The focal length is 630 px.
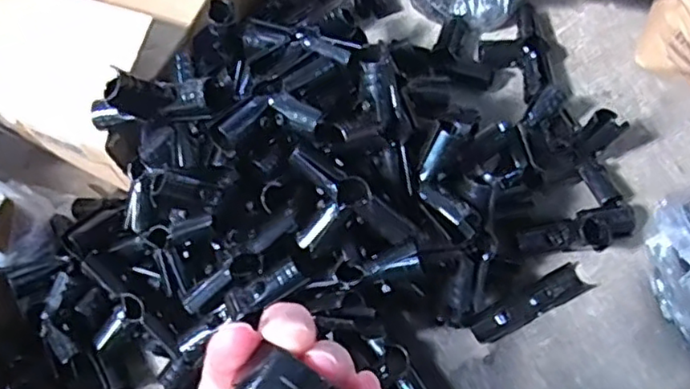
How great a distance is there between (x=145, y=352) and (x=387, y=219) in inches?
11.63

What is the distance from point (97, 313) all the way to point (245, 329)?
1.682ft

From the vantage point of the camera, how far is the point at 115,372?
2.071 ft

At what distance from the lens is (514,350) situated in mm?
646

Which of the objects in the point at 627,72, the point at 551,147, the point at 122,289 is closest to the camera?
the point at 122,289

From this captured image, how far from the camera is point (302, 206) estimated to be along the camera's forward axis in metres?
0.579

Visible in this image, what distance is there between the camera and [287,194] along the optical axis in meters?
0.583

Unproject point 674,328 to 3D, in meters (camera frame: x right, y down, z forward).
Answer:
(0.334, 0.136, 0.643)

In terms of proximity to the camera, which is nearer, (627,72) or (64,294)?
(64,294)

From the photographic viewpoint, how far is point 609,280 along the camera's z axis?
669 mm

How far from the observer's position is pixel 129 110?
1.805 feet

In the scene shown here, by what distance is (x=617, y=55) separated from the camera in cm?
79.5

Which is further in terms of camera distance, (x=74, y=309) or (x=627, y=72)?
(x=627, y=72)

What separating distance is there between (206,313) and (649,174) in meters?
0.512

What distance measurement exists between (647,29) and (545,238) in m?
0.307

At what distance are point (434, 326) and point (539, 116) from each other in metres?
0.262

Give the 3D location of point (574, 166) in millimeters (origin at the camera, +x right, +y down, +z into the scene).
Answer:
(251, -30, 695)

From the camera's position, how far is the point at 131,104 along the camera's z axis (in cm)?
55.1

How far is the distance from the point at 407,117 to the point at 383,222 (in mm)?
106

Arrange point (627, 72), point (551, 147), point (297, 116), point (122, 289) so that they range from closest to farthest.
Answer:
point (297, 116) < point (122, 289) < point (551, 147) < point (627, 72)

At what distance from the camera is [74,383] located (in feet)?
2.077

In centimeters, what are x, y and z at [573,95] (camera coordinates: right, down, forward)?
(27.8, -12.1, 77.1)
